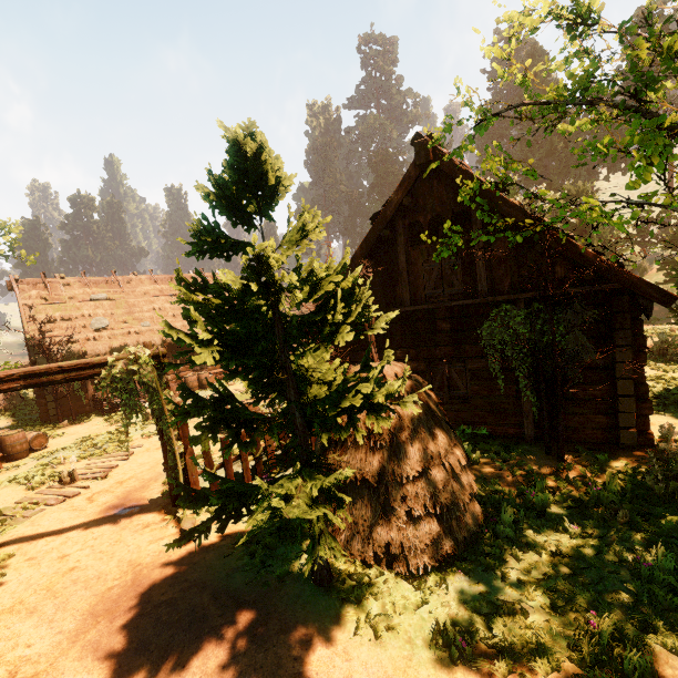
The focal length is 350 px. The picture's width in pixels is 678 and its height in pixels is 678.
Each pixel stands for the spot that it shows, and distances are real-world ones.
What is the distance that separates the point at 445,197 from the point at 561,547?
8.16 meters

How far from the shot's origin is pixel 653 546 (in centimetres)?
542

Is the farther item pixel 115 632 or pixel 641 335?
pixel 641 335

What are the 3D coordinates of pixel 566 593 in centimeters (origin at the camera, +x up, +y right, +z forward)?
(-354, 317, 493)

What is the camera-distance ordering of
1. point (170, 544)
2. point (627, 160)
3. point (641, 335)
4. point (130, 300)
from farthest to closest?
point (627, 160) > point (130, 300) > point (641, 335) > point (170, 544)

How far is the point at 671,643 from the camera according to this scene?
13.5 feet

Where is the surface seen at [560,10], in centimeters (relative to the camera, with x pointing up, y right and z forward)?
(526, 354, 572)

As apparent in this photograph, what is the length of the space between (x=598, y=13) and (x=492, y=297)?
17.2ft

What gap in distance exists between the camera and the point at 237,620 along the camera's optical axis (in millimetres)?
4805

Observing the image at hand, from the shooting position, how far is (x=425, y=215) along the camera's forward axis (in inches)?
386

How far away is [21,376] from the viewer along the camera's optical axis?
266 inches

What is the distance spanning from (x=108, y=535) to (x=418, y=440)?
22.2 feet

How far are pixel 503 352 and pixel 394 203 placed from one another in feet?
16.0

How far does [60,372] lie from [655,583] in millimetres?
10382

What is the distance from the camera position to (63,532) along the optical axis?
7709 mm

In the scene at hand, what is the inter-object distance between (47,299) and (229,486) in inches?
859

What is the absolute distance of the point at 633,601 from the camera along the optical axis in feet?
15.4

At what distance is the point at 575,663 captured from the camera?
403 centimetres

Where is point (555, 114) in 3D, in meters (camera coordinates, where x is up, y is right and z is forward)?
(4.04, 3.90, 6.43)

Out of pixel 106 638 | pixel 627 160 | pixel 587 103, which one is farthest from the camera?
pixel 627 160

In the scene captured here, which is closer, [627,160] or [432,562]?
[432,562]

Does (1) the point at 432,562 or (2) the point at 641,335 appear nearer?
(1) the point at 432,562

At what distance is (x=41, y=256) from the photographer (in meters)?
79.7
